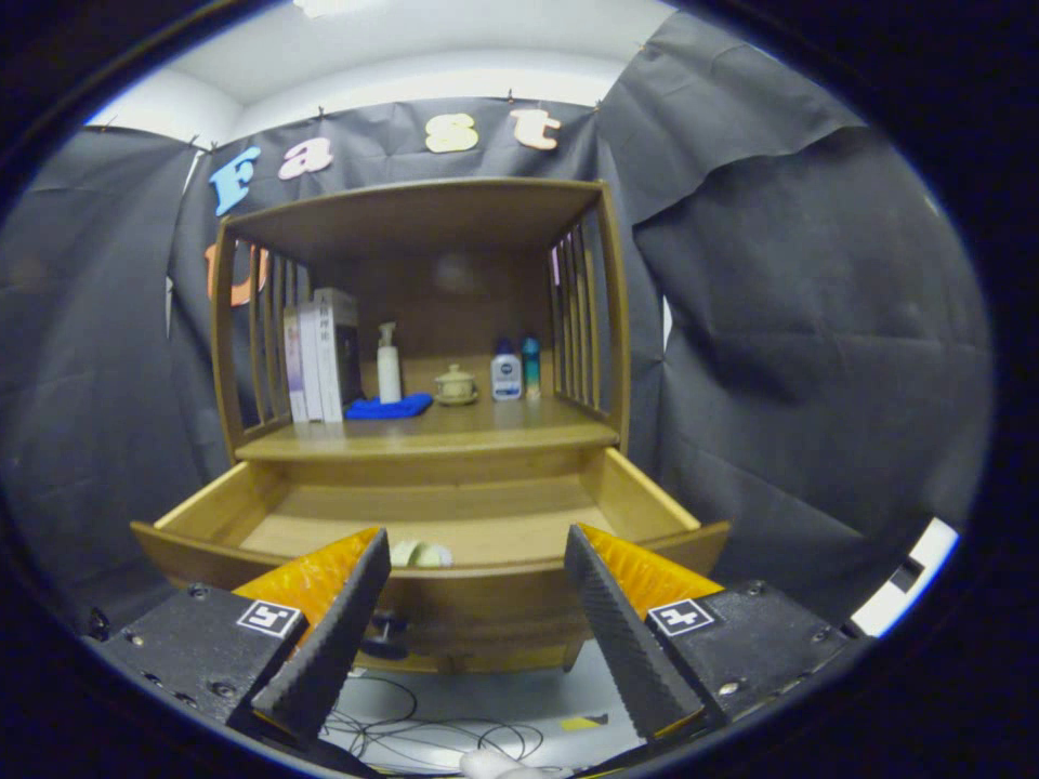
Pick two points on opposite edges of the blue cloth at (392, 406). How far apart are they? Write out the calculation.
True size ≈ 16.6 cm
Opposite edges: (345, 413), (431, 402)
Apparent size = √((431 − 345)² + (413 − 402)²) = 87 px
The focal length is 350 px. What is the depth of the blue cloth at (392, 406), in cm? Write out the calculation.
Distance from the camera = focal length × true size / apparent size = 350 × 16.6 / 87 = 66.8 cm
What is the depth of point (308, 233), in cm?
48.1
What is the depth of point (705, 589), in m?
0.074
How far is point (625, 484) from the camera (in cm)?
35.9
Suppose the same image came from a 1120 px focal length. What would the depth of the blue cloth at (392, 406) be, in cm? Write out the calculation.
Distance from the camera = focal length × true size / apparent size = 1120 × 16.6 / 87 = 213.7 cm
